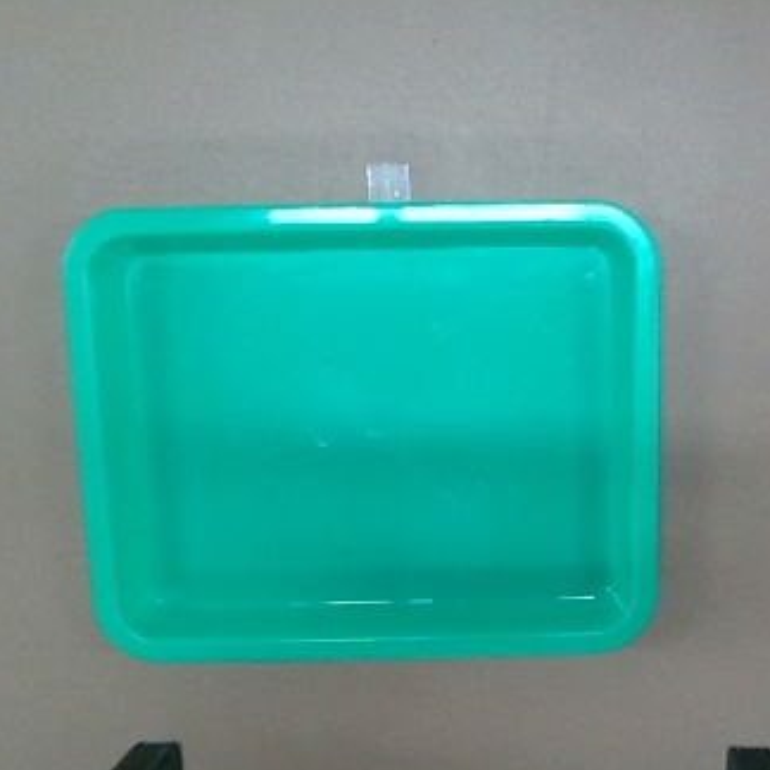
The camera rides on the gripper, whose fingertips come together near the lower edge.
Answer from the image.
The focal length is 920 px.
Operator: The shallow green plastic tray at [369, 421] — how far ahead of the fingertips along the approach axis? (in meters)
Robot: 0.395
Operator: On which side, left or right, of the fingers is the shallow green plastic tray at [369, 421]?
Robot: left
